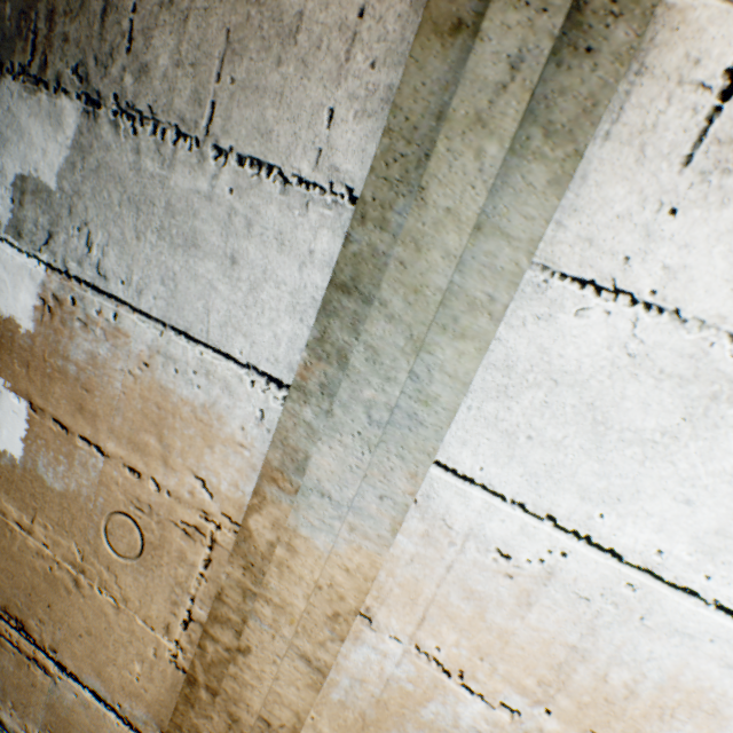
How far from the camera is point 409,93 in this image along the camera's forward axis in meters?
0.50

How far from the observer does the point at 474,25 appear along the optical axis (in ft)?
1.50

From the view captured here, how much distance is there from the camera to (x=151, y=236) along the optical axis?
27.4 inches

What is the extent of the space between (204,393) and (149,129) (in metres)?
0.49

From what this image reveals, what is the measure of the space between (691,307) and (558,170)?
0.25m

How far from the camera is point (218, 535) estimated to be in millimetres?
746

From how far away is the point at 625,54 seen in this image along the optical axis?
0.42 metres

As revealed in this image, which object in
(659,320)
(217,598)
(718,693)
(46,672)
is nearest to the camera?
(659,320)

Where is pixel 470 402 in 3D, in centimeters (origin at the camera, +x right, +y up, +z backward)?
(16, -6, -57)

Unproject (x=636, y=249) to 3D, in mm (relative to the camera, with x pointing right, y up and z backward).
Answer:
(353, 154, -480)

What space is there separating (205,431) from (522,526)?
23.3 inches

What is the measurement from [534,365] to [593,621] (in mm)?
402

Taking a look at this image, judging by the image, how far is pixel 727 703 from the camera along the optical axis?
520mm

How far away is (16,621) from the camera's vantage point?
98cm

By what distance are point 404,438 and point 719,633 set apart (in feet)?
1.67

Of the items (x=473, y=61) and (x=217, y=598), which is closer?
(x=473, y=61)

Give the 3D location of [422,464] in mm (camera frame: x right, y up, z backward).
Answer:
(85, -151, -563)

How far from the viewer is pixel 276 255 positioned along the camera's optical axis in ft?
2.06

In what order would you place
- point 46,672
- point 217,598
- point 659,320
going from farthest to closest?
1. point 46,672
2. point 217,598
3. point 659,320

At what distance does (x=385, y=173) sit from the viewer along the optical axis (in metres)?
0.52

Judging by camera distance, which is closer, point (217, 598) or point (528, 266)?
point (528, 266)

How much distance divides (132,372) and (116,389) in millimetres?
62

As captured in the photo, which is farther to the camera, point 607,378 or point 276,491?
point 276,491
